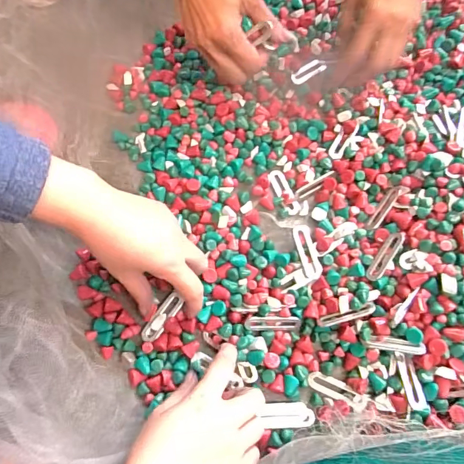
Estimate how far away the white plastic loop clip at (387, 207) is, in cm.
43.1
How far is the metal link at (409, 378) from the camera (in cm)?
37.2
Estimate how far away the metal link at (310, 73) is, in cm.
49.5
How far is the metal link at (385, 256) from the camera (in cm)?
40.6
